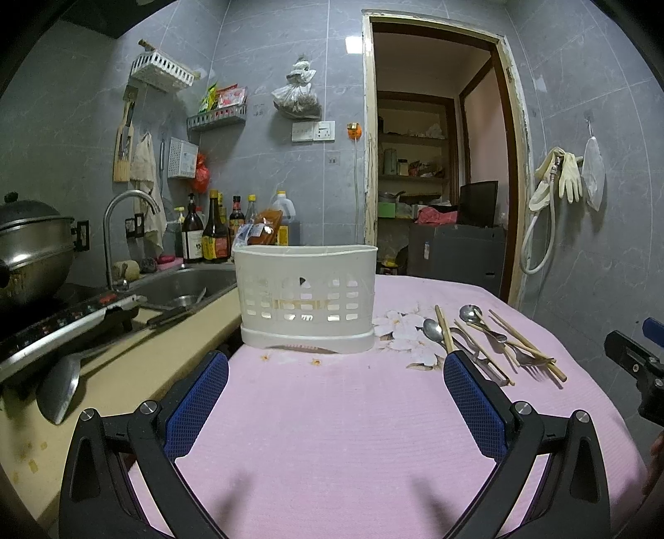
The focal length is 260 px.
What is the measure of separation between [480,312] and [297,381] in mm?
345

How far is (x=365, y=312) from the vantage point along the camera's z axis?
0.319 m

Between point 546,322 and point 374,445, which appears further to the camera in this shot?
point 546,322

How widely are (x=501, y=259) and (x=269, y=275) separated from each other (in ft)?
4.813

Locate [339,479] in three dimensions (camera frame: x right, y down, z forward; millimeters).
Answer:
(4, 138, 136)

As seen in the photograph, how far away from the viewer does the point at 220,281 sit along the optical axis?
0.791 meters

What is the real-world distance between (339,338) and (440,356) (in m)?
0.133

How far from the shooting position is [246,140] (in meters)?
0.920

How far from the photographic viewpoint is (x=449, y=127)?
1824 mm

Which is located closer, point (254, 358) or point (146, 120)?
point (254, 358)

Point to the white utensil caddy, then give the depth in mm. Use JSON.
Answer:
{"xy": [306, 298], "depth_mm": 304}

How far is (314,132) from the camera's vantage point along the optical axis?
0.884m

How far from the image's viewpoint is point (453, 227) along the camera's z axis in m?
1.296

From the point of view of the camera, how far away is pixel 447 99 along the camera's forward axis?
1735 millimetres

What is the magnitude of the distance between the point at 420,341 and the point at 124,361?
1.331 feet

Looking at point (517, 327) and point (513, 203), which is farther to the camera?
point (513, 203)

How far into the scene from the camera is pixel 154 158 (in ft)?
2.130

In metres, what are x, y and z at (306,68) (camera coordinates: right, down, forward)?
(-0.111, -0.857, 0.763)
